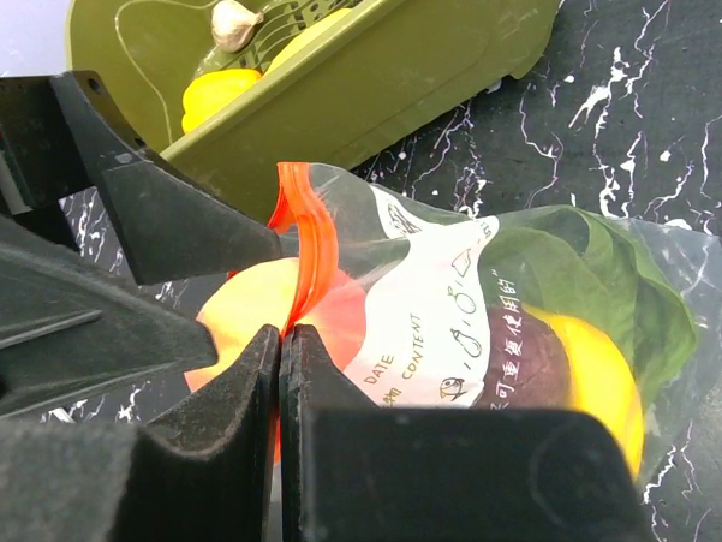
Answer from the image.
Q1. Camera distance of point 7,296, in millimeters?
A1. 141 millimeters

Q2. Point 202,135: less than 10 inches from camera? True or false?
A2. false

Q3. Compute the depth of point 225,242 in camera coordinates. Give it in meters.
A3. 0.227 meters

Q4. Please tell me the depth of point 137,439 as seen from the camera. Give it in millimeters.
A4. 39 millimeters

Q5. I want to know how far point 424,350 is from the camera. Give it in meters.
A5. 0.163 meters

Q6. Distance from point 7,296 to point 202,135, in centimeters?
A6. 21.0 centimeters

